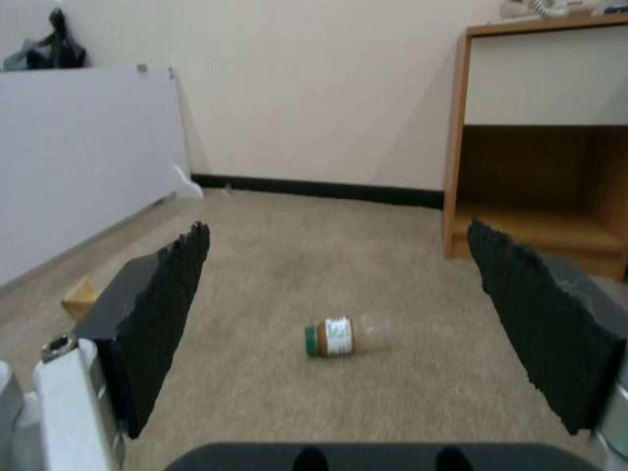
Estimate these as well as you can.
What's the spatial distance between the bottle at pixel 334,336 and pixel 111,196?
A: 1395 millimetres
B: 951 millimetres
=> B
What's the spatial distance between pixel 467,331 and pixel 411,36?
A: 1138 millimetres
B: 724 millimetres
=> B
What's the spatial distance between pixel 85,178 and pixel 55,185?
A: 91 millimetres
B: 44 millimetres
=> A
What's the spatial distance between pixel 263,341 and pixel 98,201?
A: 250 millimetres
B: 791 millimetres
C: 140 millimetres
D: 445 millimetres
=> B
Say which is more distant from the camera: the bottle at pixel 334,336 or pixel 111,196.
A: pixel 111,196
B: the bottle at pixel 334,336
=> A
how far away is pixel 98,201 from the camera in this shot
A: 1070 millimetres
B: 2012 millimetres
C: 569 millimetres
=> A
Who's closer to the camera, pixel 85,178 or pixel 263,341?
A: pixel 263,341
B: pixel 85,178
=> A
